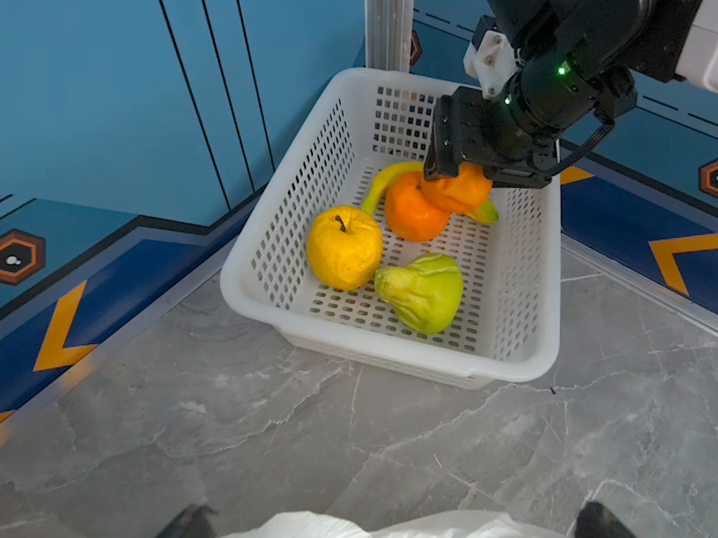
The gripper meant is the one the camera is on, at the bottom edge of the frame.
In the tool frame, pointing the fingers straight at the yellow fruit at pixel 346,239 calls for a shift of 42mm left and 76mm down.
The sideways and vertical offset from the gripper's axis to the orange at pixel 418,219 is 29mm right and 80mm down.
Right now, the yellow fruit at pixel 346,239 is 342mm from the gripper tips.
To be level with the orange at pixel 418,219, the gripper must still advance 390mm.
